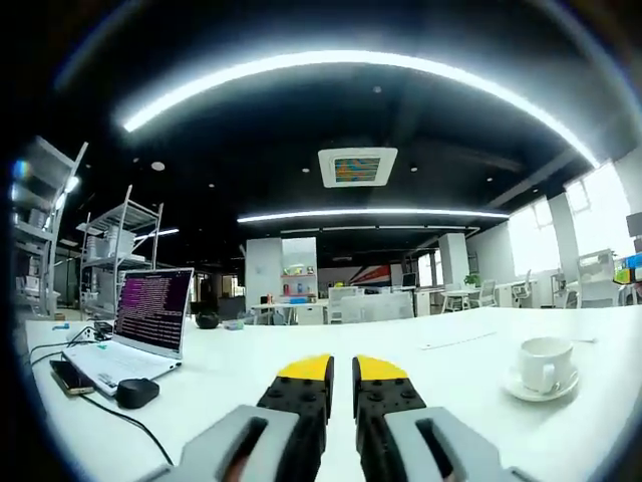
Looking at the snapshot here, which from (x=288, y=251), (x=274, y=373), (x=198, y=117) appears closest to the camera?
(x=274, y=373)

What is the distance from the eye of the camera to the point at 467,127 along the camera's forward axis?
177.7 centimetres

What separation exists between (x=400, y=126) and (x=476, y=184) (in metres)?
2.16

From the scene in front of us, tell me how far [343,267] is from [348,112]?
4074mm

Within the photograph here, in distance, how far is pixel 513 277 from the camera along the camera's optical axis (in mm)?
4196

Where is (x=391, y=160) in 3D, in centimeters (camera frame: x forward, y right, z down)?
(234.1, 67.1, -123.7)

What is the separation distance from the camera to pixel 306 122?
1.88 metres

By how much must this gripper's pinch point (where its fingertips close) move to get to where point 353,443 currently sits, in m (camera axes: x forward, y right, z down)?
(0.050, 0.021, 0.157)

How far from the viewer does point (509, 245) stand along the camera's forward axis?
4.33 m

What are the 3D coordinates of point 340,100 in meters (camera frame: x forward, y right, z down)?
(1.619, 0.032, -1.541)

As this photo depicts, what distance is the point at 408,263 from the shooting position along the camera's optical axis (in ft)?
18.40

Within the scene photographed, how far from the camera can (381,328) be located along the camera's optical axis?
2.975 ft

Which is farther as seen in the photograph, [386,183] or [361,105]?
[386,183]

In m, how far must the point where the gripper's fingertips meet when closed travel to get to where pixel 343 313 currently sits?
1.15

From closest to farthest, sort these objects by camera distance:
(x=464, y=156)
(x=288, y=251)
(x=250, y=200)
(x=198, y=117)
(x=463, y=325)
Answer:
1. (x=463, y=325)
2. (x=198, y=117)
3. (x=464, y=156)
4. (x=250, y=200)
5. (x=288, y=251)

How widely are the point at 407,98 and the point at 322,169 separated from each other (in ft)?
4.53

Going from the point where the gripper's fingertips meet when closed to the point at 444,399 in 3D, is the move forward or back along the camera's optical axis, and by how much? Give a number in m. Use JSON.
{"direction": "forward", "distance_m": 0.117}

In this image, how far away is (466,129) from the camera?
5.973 feet

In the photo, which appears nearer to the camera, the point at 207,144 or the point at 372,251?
the point at 207,144

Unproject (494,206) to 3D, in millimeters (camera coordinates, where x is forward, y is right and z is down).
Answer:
(3950, 3769, -1308)

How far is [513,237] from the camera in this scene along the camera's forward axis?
4178mm

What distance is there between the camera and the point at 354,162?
238.9cm

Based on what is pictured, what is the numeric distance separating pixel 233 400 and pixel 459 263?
6.38 meters

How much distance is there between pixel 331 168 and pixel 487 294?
11.314 ft

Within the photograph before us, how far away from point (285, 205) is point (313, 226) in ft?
4.41

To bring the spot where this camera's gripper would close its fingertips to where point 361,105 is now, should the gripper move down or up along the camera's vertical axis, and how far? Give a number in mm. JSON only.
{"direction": "up", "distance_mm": 1584}
